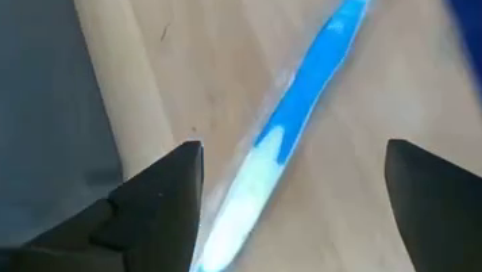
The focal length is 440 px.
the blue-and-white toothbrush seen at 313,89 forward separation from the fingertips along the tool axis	3.9 centimeters
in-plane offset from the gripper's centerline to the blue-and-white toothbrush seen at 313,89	Right: 1.1 centimeters / up: 0.2 centimeters
